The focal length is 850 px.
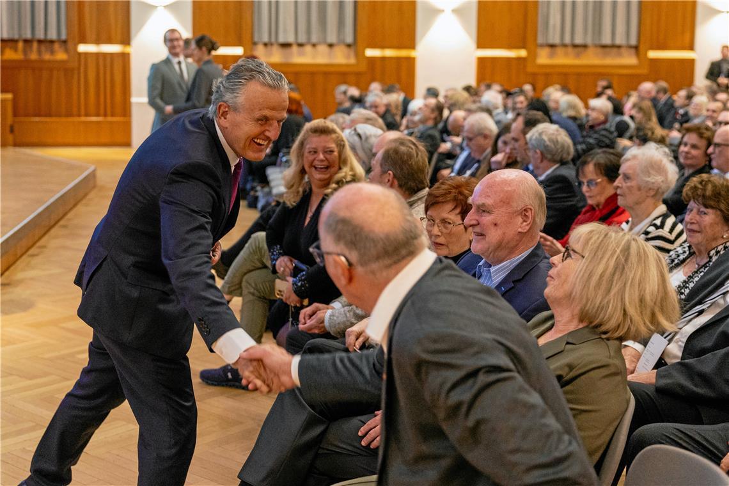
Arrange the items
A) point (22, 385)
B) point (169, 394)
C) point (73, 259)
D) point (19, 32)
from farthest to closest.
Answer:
point (19, 32), point (73, 259), point (22, 385), point (169, 394)

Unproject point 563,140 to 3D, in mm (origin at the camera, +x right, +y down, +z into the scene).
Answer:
(1163, -599, 4977)

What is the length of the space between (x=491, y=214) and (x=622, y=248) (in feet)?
2.23

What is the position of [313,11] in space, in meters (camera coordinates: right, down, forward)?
(-0.93, -4.24, 15.63)

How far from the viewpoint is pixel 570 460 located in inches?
53.8

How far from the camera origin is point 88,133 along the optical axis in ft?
50.0

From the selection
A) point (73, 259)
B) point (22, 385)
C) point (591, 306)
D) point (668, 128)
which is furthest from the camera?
point (668, 128)

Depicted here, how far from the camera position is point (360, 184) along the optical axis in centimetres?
154

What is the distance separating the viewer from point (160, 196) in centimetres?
231

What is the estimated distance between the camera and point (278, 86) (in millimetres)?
2414

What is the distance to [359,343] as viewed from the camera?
2.87m

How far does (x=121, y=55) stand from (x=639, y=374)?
13920 millimetres

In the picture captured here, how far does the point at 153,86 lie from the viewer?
9.70 metres

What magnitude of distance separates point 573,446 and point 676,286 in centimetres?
213

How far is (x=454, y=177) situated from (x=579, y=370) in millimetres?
1403

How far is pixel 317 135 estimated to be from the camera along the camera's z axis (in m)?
4.11

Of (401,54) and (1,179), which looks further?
(401,54)

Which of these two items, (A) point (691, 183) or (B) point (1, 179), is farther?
(B) point (1, 179)

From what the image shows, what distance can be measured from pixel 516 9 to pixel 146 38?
22.2 ft

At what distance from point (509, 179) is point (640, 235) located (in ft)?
4.43

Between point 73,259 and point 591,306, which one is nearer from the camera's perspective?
point 591,306

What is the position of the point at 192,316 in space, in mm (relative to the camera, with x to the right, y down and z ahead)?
(-455, 193, 2248)

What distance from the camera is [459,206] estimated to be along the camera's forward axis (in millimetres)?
3150
